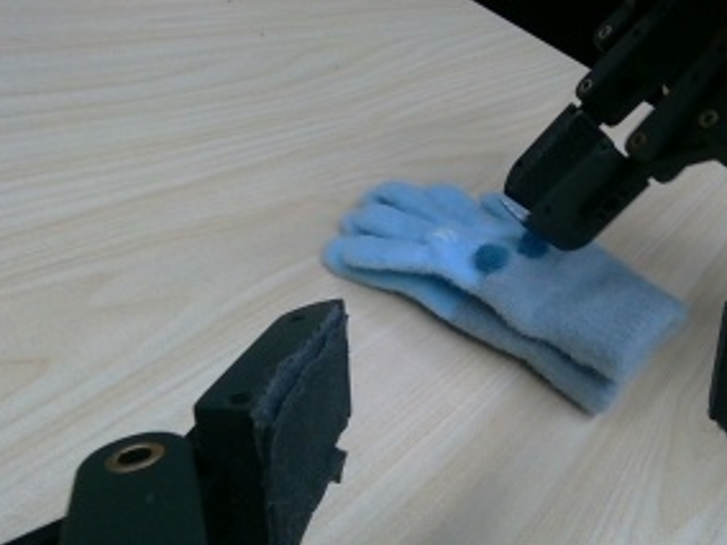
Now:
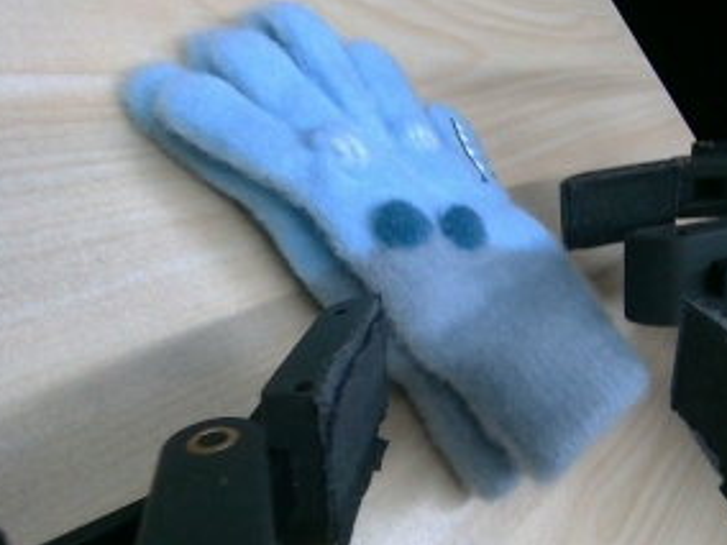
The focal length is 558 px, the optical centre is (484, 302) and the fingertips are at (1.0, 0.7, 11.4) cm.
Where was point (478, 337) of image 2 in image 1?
[554, 307]
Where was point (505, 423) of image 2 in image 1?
[585, 350]
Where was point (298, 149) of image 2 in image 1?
[419, 246]
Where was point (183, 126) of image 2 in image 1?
[359, 262]
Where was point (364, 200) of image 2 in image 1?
[465, 254]
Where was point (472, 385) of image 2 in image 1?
[557, 335]
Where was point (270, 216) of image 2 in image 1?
[416, 290]
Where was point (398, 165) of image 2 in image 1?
[475, 234]
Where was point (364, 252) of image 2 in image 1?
[474, 281]
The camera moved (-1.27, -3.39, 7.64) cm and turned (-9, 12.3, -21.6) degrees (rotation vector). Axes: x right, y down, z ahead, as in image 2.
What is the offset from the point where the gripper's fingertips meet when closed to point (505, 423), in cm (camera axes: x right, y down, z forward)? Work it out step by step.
Match in image 1: (585, 350)
Lens distortion: small
Without the rotation = (585, 350) rotated by (9, -12.3, 21.6) degrees = (459, 275)
Shift in y = 275 - 423 = -148 px
Pixels from centre = 275 - 302 = -27 px
Depth = (focal length × move down - pixels from centre × move ahead) / shift = (558 × (-3.39) - (-27) × 7.64) / (-148) = (-1891.62 - (-206.28)) / (-148) = -1685.34 / (-148) = 11.4 cm
Right of the camera = (x - centre x) × depth / focal length = (505 - 484) × 11.4 / 558 = 0.4 cm
Down from the camera = (y - centre y) × depth / focal length = (423 - 302) × 11.4 / 558 = 2.5 cm
From the fingertips = (right, down, depth) - fingertips = (0.4, 2.5, 11.4) - (1.0, 0.7, 11.4) = (-0.6, 1.8, 0.0) cm
Between the fingers? maybe
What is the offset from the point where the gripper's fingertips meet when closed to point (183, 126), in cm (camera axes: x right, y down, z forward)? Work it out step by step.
Match in image 1: (359, 262)
Lens distortion: small
Without the rotation = (359, 262) rotated by (9, -12.3, 21.6) degrees = (266, 95)
Shift in x = 266 - 183 = 83 px
Pixels from centre = 266 - 484 = -218 px
Depth = (focal length × move right - pixels from centre × move ahead) / shift = (558 × (-1.27) - (-218) × 7.64) / 83 = (-708.66 - (-1665.52)) / 83 = 956.86 / 83 = 11.5 cm
Right of the camera = (x - centre x) × depth / focal length = (183 - 484) × 11.5 / 558 = -6.2 cm
Down from the camera = (y - centre y) × depth / focal length = (126 - 302) × 11.5 / 558 = -3.6 cm
From the fingertips = (right, down, depth) - fingertips = (-6.2, -3.6, 11.5) - (1.0, 0.7, 11.4) = (-7.2, -4.3, 0.1) cm
Between the fingers? no
